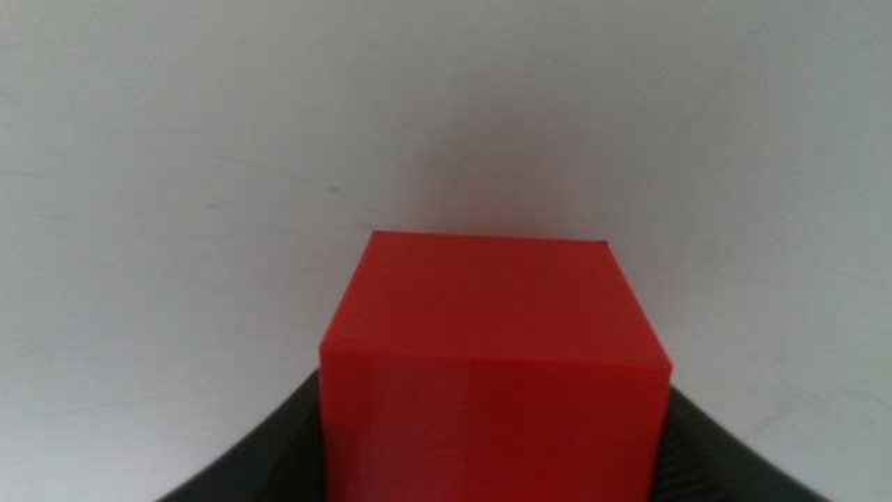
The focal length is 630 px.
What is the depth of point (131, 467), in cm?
17.5
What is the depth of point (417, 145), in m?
0.14
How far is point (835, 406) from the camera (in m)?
0.17
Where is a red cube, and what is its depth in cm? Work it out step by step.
Pixel: (491, 366)
Edges: (319, 367), (671, 367)
Apparent size = 671 - 319 = 352 px
Physical size ≈ 5.3 cm
Depth = focal length * physical size / apparent size = 630 * 5.3 / 352 = 9.5 cm
